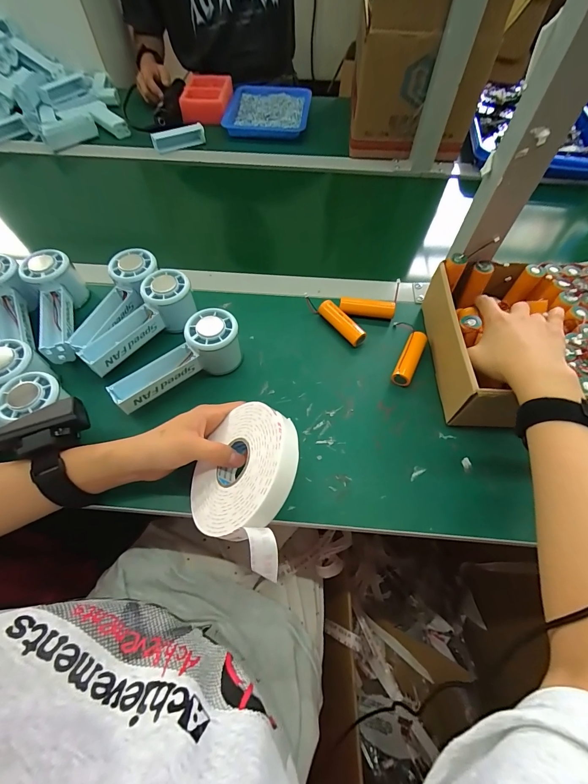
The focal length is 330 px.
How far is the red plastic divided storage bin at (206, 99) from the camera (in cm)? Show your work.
Edge pixels: (179, 99), (230, 99)
True size ≈ 11.8 cm
Size in pixels = 230 - 179 = 51 px
Distance from the camera = focal length · true size / size in pixels = 330 · 11.8 / 51 = 76.4 cm
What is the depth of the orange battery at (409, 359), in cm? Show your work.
Edge pixels: (421, 331), (398, 386)
True size ≈ 7.2 cm
Size in pixels = √((421 - 398)² + (386 - 331)²) = 60 px
Distance from the camera = focal length · true size / size in pixels = 330 · 7.2 / 60 = 39.6 cm
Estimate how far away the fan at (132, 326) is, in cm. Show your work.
Edge pixels: (188, 279), (98, 376)
True size ≈ 16.2 cm
Size in pixels = √((188 - 98)² + (376 - 279)²) = 132 px
Distance from the camera = focal length · true size / size in pixels = 330 · 16.2 / 132 = 40.5 cm
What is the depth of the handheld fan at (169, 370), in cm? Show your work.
Edge pixels: (106, 387), (238, 333)
True size ≈ 16.0 cm
Size in pixels = √((238 - 106)² + (387 - 333)²) = 143 px
Distance from the camera = focal length · true size / size in pixels = 330 · 16.0 / 143 = 36.9 cm
